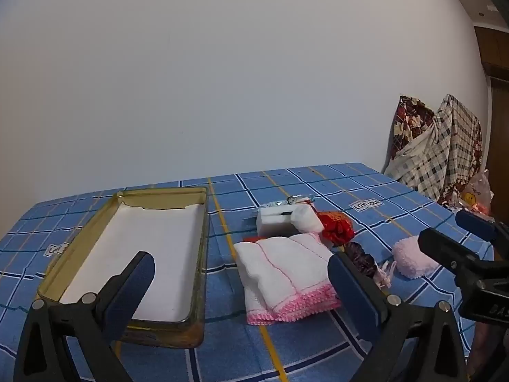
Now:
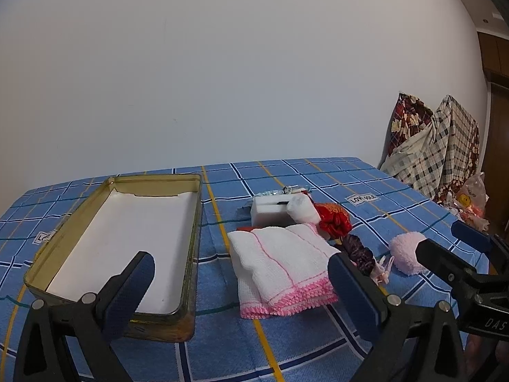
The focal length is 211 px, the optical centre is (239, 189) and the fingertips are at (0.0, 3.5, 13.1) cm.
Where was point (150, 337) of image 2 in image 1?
[162, 344]
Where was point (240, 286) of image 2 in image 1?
[246, 294]
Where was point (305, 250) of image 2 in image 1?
[308, 258]
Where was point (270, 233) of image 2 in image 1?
[274, 243]
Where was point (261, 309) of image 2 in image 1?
[267, 316]
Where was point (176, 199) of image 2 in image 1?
[183, 212]
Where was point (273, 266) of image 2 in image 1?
[278, 274]
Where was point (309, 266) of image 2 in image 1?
[312, 274]
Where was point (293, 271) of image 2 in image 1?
[296, 279]
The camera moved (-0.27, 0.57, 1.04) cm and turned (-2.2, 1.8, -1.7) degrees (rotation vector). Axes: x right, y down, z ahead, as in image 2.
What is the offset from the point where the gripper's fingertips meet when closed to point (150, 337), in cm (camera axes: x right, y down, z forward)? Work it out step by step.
Match in image 1: (162, 344)
Lens distortion: too large to triangulate
Estimated depth ~ 13.9 cm
Right of the camera ~ -7.9 cm
Down from the camera ~ 13.0 cm
From the fingertips = (right, down, depth) - fingertips = (-7.9, 13.0, 13.9) - (0.0, 3.5, 13.1) = (-7.9, 9.5, 0.8) cm
Between the fingers? no
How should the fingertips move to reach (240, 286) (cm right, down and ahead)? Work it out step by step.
Match in image 1: (246, 294)
Lens distortion: small
Corrected for the turn = (246, 294) rotated by (2.2, -1.8, 1.7) degrees = (236, 284)
Parallax in x = 236 - 240 = -4 px, too small to triangulate
Estimated depth ~ 18.7 cm
Right of the camera ~ 0.1 cm
Down from the camera ~ 9.3 cm
From the fingertips = (right, down, depth) - fingertips = (0.1, 9.3, 18.7) - (0.0, 3.5, 13.1) = (0.1, 5.8, 5.6) cm
Between the fingers? no
